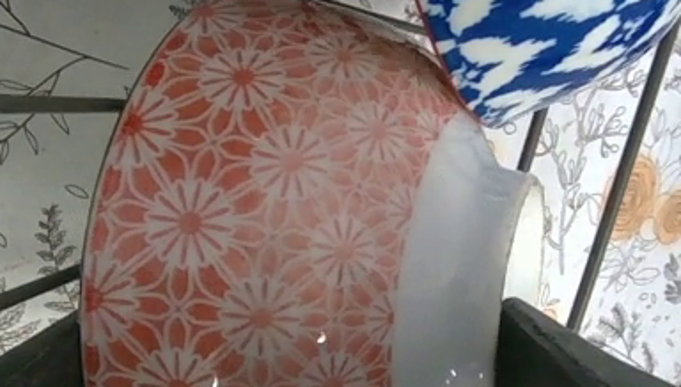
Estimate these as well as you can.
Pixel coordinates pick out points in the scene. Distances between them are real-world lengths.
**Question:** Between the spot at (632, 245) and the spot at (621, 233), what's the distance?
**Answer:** Roughly 1.3 centimetres.

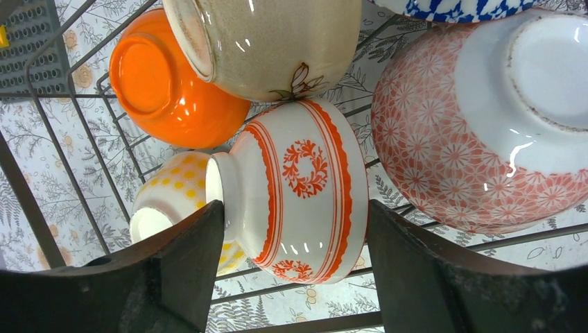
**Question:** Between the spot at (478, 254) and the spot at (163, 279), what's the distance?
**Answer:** Roughly 8.5 centimetres.

